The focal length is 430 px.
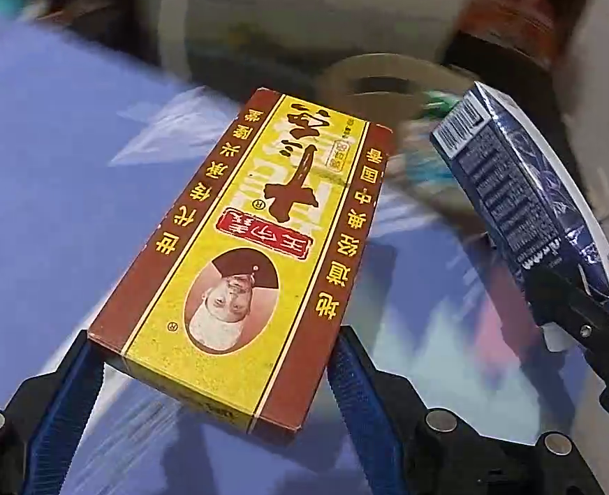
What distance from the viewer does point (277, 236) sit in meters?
0.123

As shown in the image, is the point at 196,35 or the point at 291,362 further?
the point at 196,35

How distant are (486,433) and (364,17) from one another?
420 millimetres

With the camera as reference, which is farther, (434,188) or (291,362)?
(434,188)

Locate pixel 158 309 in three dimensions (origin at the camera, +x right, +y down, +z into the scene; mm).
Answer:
(-37, 16, 104)

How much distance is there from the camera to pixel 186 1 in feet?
1.451

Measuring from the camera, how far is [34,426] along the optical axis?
0.208ft

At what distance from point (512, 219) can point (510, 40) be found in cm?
106.7

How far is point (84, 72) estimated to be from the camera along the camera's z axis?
0.307 metres

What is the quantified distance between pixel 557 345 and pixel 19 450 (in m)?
0.230

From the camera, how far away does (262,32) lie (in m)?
0.468

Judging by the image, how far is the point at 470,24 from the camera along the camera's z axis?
97.8 centimetres

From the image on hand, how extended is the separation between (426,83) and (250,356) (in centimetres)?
41.0

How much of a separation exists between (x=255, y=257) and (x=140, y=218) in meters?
0.134

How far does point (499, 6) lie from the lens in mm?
932

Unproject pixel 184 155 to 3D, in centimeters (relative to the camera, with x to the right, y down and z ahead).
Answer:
(-7.5, -5.9, 26.0)

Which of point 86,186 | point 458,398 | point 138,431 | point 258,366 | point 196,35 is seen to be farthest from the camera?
point 196,35

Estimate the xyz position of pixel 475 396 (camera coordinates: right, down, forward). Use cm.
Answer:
(9.1, 7.6, 20.0)

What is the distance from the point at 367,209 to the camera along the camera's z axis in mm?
134

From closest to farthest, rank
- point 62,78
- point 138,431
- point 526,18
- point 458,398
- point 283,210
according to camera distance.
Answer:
point 283,210
point 138,431
point 458,398
point 62,78
point 526,18

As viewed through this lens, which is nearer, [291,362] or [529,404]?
[291,362]

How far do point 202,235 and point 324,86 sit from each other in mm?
268

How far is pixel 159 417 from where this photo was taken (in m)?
0.167
